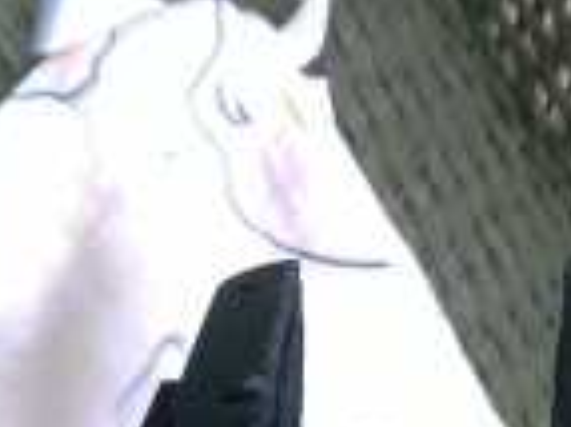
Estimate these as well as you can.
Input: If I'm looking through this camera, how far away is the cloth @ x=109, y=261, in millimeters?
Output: 197 mm
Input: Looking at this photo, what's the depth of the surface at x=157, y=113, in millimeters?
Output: 211 mm
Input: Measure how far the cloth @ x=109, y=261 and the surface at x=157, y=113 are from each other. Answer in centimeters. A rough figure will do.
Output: 4 cm
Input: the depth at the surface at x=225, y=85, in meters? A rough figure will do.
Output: 0.21 m
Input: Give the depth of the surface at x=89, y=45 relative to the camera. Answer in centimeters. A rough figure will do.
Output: 22 cm
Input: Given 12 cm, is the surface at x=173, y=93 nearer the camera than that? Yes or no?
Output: no
